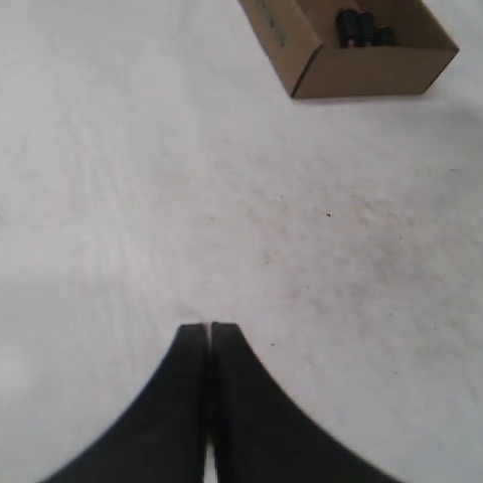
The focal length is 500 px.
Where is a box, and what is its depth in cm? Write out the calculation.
Position in the image: (364, 70)
Opposite edges: (264, 49), (458, 49)
Size in pixels = 458 - 264 = 194 px
True size: about 16.0 cm
Depth = focal length * true size / size in pixels = 500 * 16.0 / 194 = 41.2 cm
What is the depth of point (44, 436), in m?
0.220
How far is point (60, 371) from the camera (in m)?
0.236
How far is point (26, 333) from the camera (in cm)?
24.1
